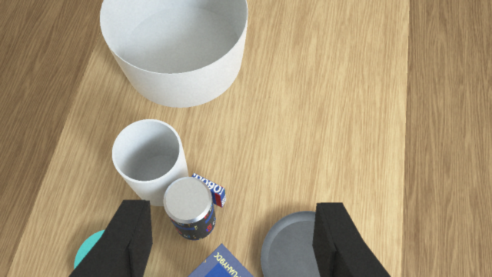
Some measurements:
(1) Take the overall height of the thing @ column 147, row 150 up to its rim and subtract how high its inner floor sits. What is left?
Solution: 4.9 inches
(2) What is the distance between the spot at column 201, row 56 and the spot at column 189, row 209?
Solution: 13.5 inches
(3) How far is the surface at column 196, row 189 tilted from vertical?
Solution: 90 deg
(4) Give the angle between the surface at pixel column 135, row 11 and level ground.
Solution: 85 deg
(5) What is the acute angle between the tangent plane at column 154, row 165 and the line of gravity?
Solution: 90 deg
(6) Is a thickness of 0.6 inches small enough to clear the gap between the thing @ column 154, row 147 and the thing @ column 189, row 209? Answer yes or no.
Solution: no
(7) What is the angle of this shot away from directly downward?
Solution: 24 deg
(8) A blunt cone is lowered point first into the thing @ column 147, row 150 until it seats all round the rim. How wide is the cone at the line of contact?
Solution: 3.6 inches
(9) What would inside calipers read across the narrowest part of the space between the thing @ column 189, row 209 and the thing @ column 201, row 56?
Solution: 6.5 inches
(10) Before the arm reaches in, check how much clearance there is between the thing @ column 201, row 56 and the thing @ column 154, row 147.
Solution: 3.2 inches
